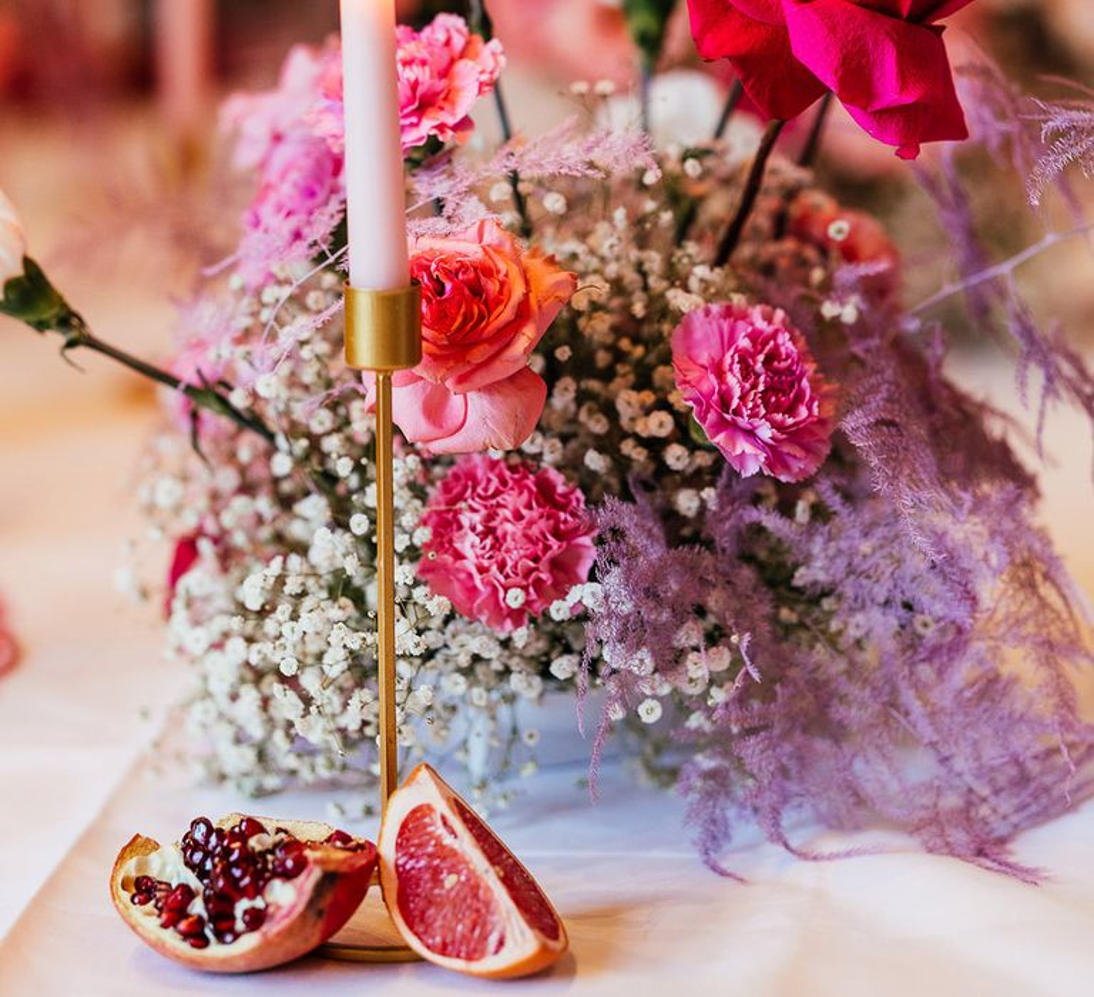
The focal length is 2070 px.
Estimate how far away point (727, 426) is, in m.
0.671
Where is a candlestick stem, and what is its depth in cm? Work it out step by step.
Pixel: (385, 590)
Edges: (385, 372), (385, 808)
Size in pixels = 808 - 372 = 436 px
True size ≈ 13.3 cm
Distance = focal length * true size / size in pixels = 2070 * 13.3 / 436 = 63.1 cm
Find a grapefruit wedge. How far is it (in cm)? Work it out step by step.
Pixel: (462, 888)
Edges: (393, 794), (530, 973)
Size in pixels = sqrt((530 - 393)^2 + (973 - 794)^2) = 225 px
True size ≈ 6.9 cm
Distance = focal length * true size / size in pixels = 2070 * 6.9 / 225 = 63.5 cm
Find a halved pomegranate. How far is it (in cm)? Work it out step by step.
Pixel: (241, 890)
Edges: (116, 902), (372, 873)
Size in pixels = sqrt((372 - 116)^2 + (902 - 873)^2) = 258 px
True size ≈ 7.7 cm
Distance = focal length * true size / size in pixels = 2070 * 7.7 / 258 = 61.8 cm
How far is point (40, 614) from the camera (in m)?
0.969
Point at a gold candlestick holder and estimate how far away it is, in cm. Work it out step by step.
Pixel: (383, 352)
Edges: (378, 962), (383, 295)
Size in pixels = sqrt((383 - 378)^2 + (962 - 295)^2) = 667 px
True size ≈ 19.6 cm
Distance = focal length * true size / size in pixels = 2070 * 19.6 / 667 = 60.8 cm
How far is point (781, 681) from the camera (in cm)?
71.4
